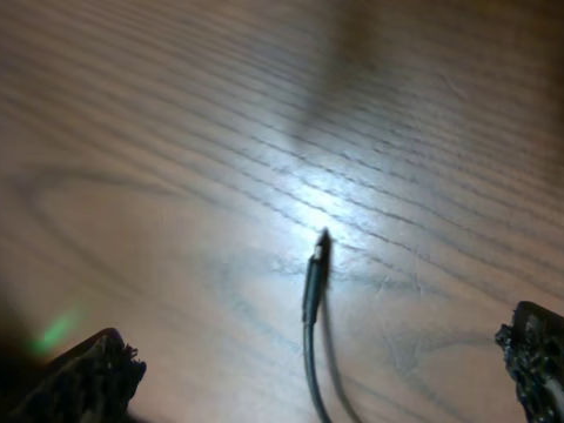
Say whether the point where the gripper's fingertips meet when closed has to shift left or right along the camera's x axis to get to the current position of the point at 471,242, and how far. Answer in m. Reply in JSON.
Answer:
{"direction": "right", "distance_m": 0.066}

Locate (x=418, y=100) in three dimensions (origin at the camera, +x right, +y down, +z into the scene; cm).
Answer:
(4.5, -3.7, 12.3)

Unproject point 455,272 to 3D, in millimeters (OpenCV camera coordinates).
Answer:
(68, 24, 146)

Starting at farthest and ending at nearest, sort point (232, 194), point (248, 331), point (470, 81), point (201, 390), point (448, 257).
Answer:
1. point (201, 390)
2. point (248, 331)
3. point (232, 194)
4. point (448, 257)
5. point (470, 81)

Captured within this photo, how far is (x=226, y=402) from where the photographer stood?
0.775 ft

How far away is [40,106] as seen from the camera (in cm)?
17.7

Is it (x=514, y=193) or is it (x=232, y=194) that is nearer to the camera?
(x=514, y=193)

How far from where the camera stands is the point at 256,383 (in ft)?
0.714

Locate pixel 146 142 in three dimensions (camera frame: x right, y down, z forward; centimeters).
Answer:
(-5.8, -3.0, 16.7)

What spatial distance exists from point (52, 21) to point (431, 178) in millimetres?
159

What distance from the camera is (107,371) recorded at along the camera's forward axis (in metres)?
0.085

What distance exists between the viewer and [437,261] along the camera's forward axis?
0.146 meters

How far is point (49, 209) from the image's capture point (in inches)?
8.19

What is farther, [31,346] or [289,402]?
[31,346]

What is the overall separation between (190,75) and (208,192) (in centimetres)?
4.8

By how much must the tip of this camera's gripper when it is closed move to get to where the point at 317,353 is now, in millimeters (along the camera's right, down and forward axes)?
(13, 37, 96)

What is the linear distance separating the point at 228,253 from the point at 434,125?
10.5cm

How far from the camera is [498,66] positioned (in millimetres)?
111

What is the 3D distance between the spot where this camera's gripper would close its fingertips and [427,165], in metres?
0.078

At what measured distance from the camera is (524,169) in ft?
0.398

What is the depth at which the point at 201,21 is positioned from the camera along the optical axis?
0.135 meters

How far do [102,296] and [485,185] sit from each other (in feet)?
0.688

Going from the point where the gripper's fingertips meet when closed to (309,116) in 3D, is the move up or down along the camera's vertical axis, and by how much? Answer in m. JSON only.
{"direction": "up", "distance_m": 0.069}

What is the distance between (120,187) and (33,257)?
95mm

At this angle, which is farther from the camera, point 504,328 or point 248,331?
point 248,331

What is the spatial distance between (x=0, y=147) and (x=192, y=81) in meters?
0.119

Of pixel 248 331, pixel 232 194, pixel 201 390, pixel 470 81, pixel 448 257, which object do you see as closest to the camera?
pixel 470 81
